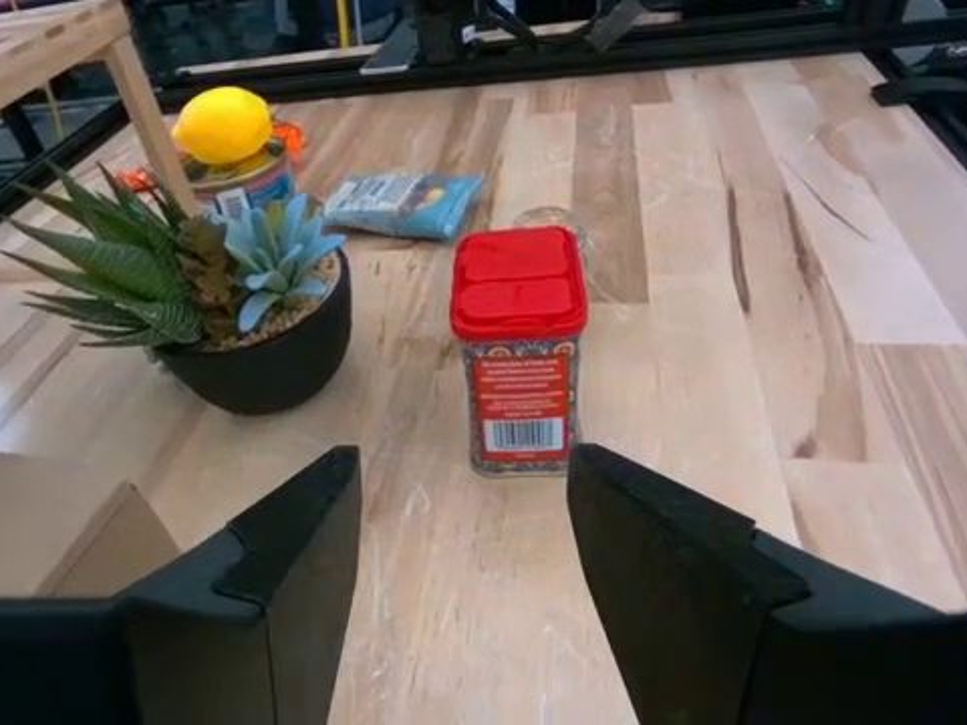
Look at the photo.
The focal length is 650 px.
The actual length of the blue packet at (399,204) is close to 102 millimetres.
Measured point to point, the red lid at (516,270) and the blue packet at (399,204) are 207 millimetres apart.
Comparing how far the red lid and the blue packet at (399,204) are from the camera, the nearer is the red lid.
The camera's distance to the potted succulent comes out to 269 millimetres.
